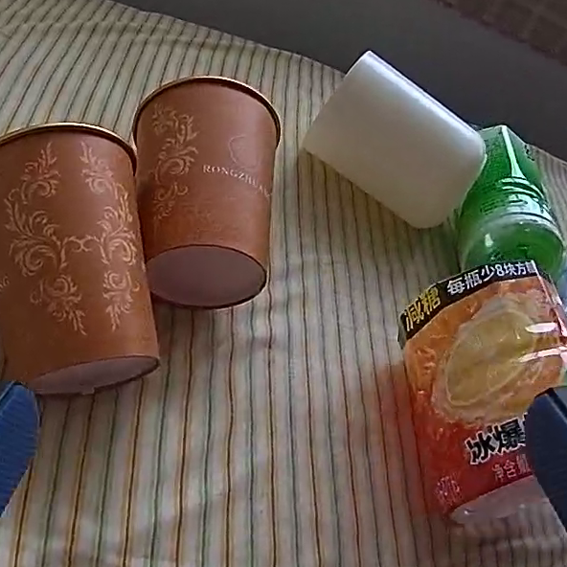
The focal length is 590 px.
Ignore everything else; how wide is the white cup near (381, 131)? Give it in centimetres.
9.5
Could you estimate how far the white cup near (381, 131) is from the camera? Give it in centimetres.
33.0
